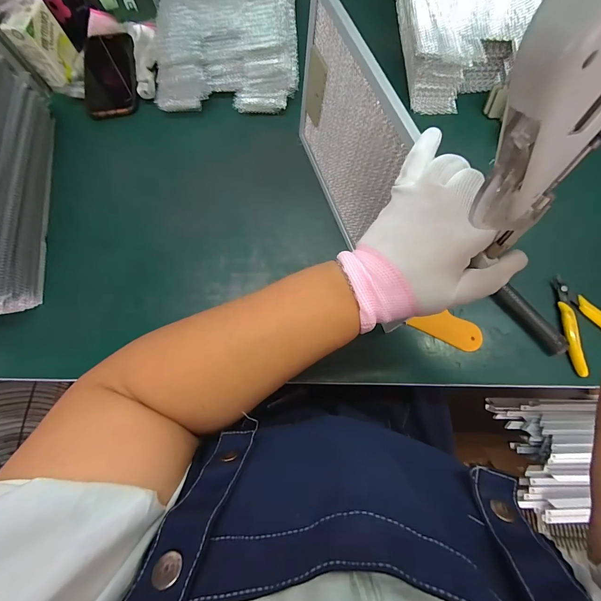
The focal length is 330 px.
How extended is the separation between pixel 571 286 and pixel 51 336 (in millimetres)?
710

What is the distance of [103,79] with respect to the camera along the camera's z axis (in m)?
0.64

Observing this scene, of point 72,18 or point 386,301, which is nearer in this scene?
point 386,301

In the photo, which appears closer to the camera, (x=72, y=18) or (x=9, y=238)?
(x=9, y=238)

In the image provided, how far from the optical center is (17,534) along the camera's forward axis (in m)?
0.14

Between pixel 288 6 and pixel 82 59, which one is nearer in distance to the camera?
pixel 288 6

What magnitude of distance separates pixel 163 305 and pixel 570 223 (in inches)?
21.12

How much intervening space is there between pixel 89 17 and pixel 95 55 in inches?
2.60

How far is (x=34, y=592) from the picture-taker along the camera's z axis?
0.423ft

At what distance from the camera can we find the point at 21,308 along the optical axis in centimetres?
44.2

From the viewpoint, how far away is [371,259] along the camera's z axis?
0.24m

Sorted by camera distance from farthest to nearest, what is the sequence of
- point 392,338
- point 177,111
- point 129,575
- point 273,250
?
1. point 177,111
2. point 273,250
3. point 392,338
4. point 129,575

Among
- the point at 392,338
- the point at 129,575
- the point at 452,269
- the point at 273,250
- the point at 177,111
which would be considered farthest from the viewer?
the point at 177,111

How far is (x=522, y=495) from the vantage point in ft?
1.59

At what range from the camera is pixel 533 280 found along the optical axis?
44.5 centimetres

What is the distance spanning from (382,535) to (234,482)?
3.63 inches

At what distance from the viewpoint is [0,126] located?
444 millimetres

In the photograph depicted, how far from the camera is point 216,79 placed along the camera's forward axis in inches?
20.08

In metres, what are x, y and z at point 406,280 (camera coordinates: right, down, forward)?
(0.076, -0.014, 0.232)

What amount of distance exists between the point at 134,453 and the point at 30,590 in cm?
8.1

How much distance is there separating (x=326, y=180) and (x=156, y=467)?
407 millimetres

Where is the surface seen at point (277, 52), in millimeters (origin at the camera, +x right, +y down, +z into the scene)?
(-33, -359, 463)

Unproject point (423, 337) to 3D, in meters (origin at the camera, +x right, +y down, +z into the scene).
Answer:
(0.158, 0.048, 0.419)
